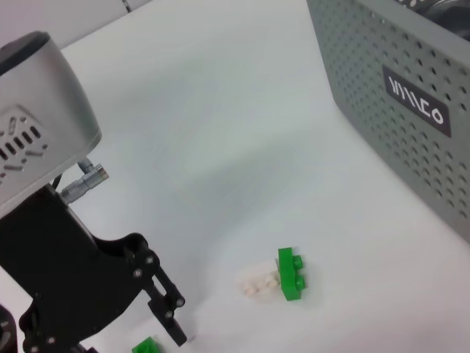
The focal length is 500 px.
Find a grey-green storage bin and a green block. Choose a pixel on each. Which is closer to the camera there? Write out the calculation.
Grey-green storage bin: pixel (398, 69), depth ≈ 27.4 cm
Green block: pixel (292, 282), depth ≈ 32.2 cm
Comparison: 27.4 < 32.2
Closer to the camera: grey-green storage bin
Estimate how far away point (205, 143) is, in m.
0.474
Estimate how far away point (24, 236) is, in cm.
24.0
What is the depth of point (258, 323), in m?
0.329
